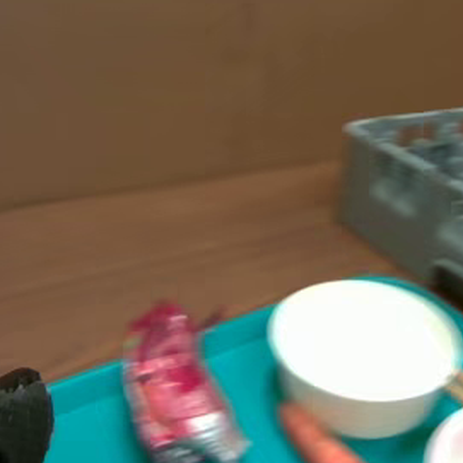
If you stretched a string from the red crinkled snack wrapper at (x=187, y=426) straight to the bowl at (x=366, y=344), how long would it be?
12.4cm
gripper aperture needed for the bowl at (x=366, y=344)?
11.9cm
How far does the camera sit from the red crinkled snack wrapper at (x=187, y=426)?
32.7cm
